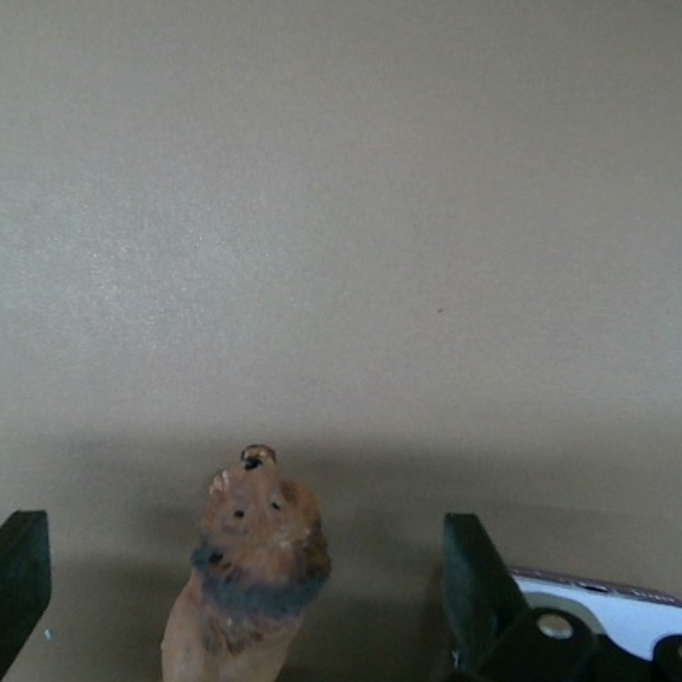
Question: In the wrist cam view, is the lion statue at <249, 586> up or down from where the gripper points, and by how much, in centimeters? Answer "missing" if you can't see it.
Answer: Seen from the wrist camera, the lion statue at <249, 586> sits off the gripper axis vertically, at 0.9 centimeters down.

